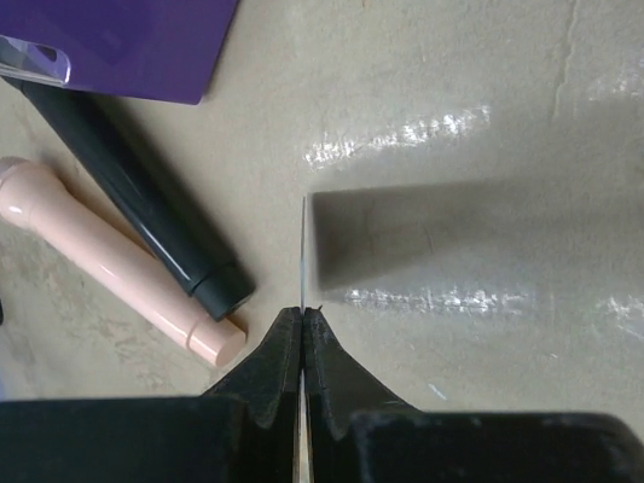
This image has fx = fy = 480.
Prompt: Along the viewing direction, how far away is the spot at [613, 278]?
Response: 0.153 meters.

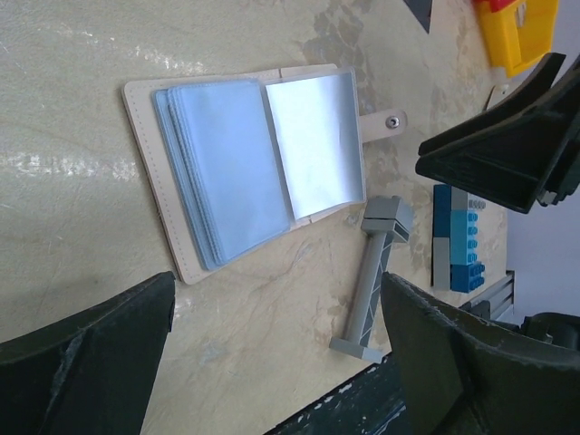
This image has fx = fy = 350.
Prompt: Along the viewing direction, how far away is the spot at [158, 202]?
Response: 0.174 meters.

